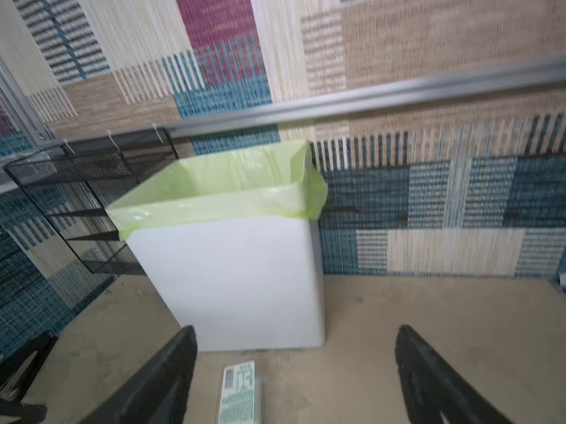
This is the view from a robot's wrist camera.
Prompt: Tell me the distance from the camera to the surface at 552,37. No need to be exact.
Response: Roughly 31 centimeters from the viewpoint.

Prompt: Of the surface at 519,383 and the surface at 334,204, which lies nearer to the camera?
Response: The surface at 519,383 is closer.

Prompt: How far is the surface at 305,288 from me, looking through this camera? No need to be exact.
Response: Roughly 38 centimeters.

